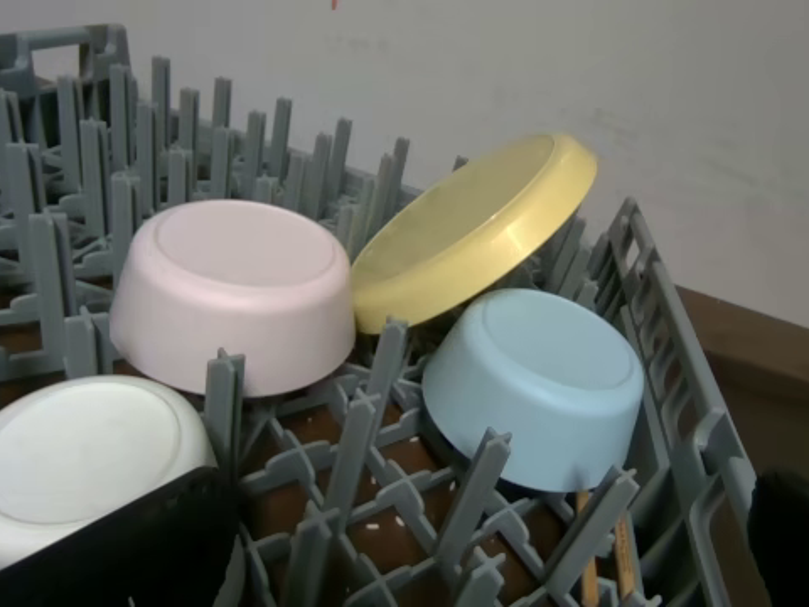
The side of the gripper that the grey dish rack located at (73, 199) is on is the left.
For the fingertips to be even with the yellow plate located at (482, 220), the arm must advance 21.0 cm.
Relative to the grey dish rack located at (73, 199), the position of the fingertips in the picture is lower.
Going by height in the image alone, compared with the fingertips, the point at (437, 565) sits lower.
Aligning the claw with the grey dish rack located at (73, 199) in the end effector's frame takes 28.1 cm left and 2.7 cm down.
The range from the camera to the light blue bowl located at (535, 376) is 24.4 cm.
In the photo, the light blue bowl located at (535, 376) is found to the right of the gripper.
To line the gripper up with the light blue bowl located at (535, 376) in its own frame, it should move 2.3 cm right and 6.4 cm down.
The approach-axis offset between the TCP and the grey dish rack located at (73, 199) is 29.3 cm.
